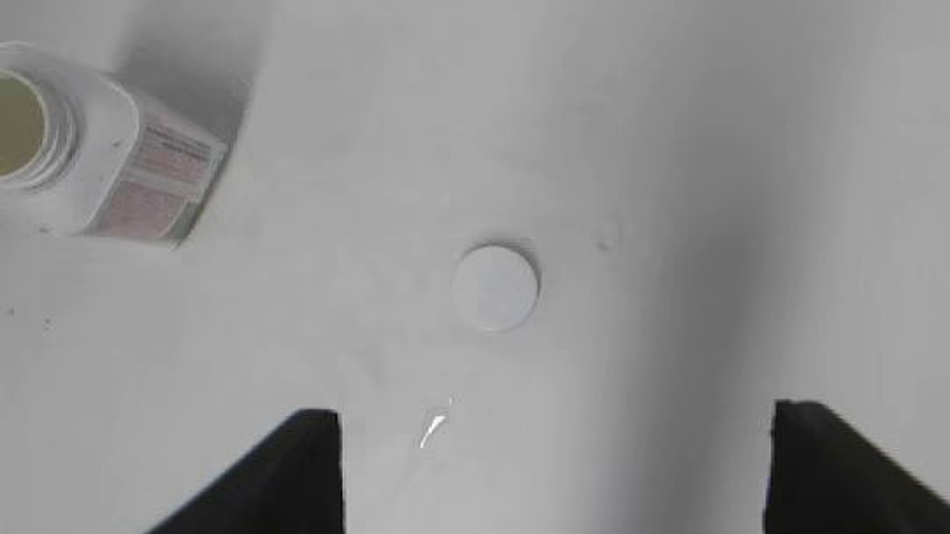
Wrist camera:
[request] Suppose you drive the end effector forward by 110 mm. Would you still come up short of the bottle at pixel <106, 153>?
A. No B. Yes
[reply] B
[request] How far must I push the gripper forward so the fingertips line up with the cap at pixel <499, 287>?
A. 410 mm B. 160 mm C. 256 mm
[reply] C
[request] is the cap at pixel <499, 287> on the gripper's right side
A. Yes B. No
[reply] B
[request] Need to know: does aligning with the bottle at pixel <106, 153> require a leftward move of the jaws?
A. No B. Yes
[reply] B
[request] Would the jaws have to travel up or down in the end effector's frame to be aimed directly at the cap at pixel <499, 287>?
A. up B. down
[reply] B
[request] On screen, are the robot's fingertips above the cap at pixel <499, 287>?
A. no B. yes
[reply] A
